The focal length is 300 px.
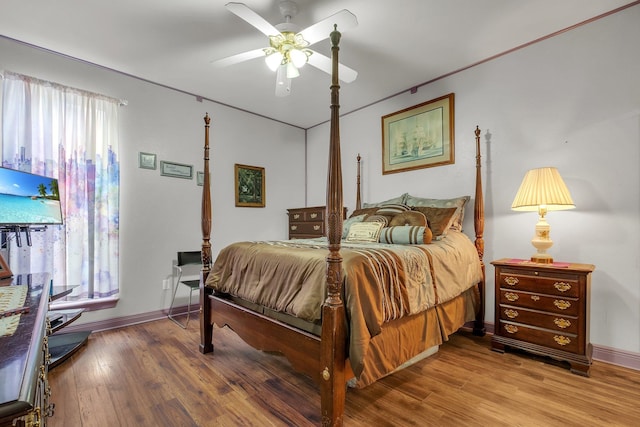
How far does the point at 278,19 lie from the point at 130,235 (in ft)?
8.14

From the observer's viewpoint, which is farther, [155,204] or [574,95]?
[155,204]

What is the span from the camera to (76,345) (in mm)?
2361

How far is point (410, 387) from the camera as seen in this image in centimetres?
185

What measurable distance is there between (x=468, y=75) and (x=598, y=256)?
6.33ft

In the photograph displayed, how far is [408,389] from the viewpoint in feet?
6.00

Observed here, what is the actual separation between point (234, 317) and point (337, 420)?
1003 mm

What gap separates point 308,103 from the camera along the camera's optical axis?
3.81 meters

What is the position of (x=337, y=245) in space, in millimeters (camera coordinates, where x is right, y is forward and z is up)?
(84, 1442, -154)

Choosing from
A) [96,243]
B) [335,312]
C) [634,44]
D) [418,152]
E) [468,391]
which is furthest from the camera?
[418,152]

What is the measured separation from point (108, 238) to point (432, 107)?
139 inches

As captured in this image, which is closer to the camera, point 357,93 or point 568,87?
point 568,87

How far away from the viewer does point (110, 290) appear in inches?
114

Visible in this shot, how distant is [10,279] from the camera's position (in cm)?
159

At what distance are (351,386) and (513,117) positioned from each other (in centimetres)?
259

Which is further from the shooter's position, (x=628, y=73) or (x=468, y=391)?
(x=628, y=73)

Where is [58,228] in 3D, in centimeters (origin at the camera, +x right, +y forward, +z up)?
(-230, 264, -13)

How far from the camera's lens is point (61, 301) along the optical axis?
2.69m

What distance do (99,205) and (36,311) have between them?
7.35ft

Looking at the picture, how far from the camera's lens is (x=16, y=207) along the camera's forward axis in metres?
1.70

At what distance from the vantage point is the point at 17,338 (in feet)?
2.42

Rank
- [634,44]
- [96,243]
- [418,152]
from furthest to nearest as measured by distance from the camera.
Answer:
[418,152]
[96,243]
[634,44]

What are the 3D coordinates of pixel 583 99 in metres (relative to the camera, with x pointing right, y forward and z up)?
(2.03, 2.32, 0.88)
